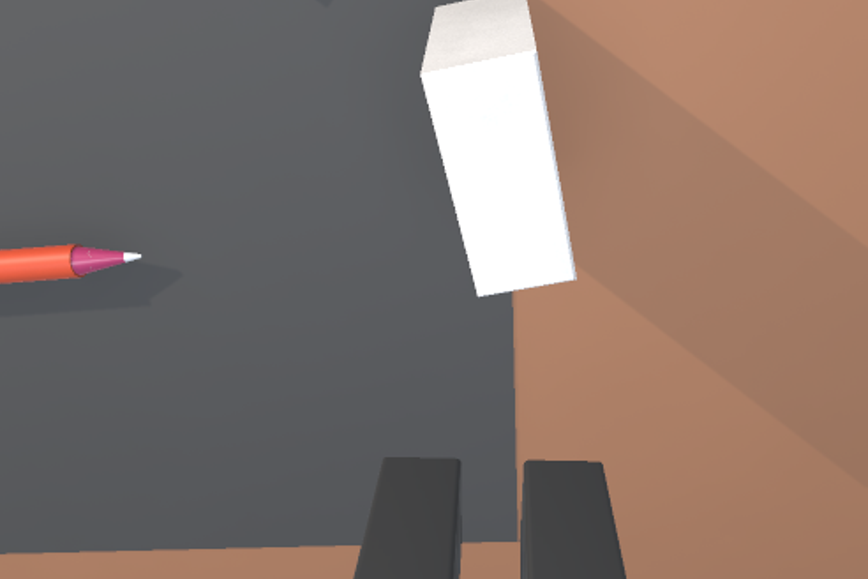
Projected onto the approach axis, the distance from the fingertips to the box at (498, 143) comes to 11.2 centimeters.
Aligning the TCP with pixel (0, 398) requires a shift to the left.
The gap between the jaw tips and the marker at (16, 265) is about 24.4 centimeters.
The distance separating pixel (542, 359) from the fingertips is 21.6 centimeters.
